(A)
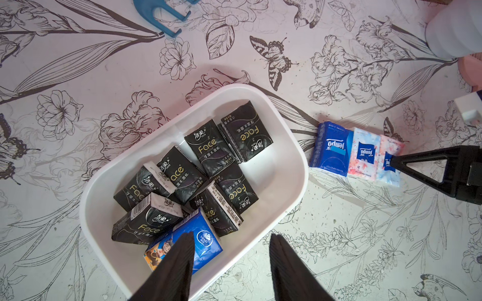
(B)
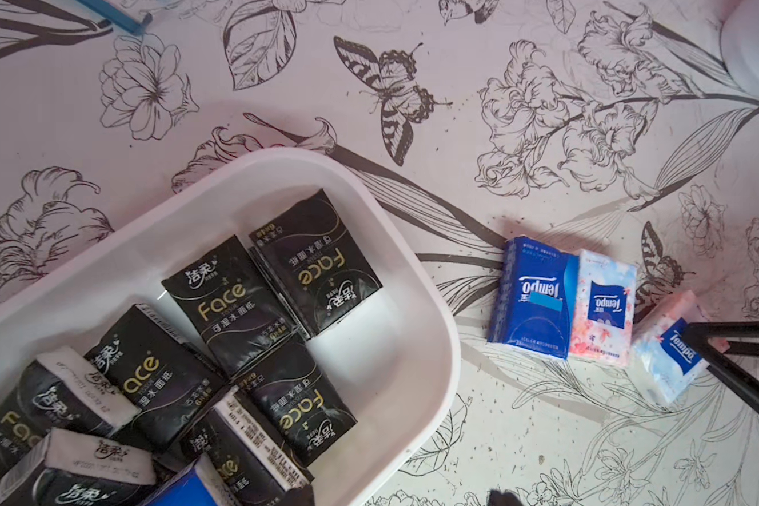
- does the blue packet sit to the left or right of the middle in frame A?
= right
